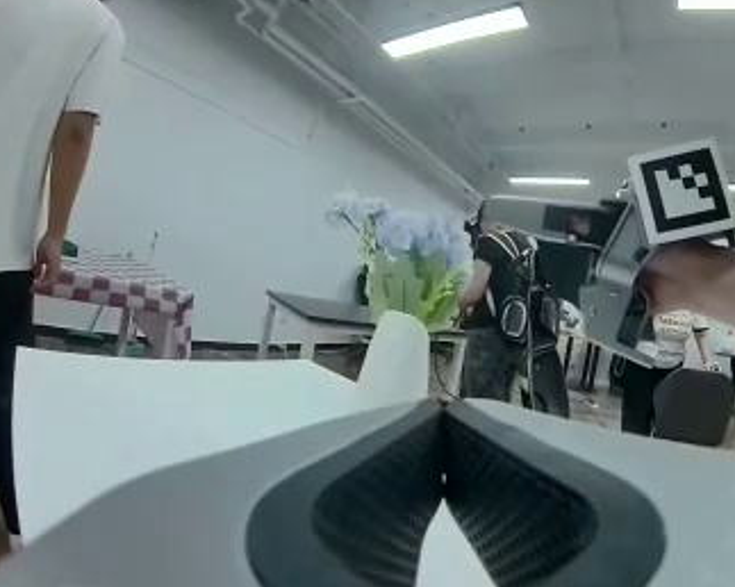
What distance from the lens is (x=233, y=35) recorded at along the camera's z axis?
2.576 m

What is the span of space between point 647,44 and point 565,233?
3.714 meters

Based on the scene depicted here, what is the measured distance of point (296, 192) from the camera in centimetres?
354.7

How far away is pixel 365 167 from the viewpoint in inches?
161.63

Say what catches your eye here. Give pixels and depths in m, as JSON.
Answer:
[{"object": "vase", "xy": [392, 351], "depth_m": 0.330}]

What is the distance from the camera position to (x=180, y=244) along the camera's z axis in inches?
113.48

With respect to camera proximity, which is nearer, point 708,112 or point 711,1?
point 711,1

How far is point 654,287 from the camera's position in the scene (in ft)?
0.613

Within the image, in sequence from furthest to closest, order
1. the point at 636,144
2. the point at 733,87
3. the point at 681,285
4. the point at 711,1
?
the point at 636,144 → the point at 733,87 → the point at 711,1 → the point at 681,285

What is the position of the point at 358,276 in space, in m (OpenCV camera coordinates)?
(-0.123, -0.217, 4.487)

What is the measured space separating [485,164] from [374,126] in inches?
89.29

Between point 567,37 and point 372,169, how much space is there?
2731mm

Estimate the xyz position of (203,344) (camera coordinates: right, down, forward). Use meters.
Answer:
(-1.538, 0.498, 3.227)

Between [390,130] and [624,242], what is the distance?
13.447 ft

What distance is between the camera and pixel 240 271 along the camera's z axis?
3.343 meters

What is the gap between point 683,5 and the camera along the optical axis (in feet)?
3.086

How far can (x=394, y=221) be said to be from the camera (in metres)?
0.358

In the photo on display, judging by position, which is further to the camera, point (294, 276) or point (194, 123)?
point (294, 276)
